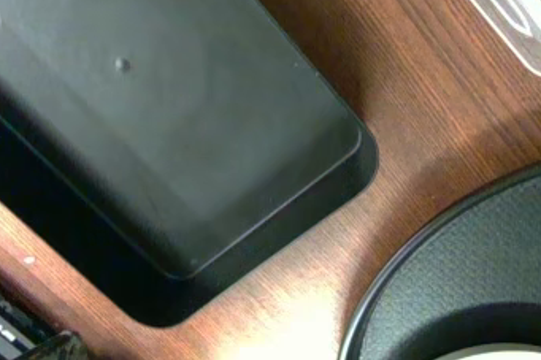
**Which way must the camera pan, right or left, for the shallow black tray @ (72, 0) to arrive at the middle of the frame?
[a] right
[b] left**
[b]

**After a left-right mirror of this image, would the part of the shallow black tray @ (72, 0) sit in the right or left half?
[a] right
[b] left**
[a]

